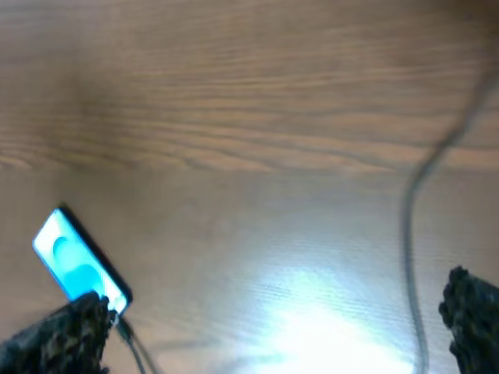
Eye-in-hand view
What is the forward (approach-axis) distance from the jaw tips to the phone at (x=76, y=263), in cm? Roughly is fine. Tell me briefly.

26 centimetres in the pointing direction.

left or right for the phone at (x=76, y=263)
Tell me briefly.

Left, judging by the image.

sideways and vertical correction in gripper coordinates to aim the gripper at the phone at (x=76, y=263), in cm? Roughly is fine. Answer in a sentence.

It's 23 centimetres to the left and 19 centimetres down.

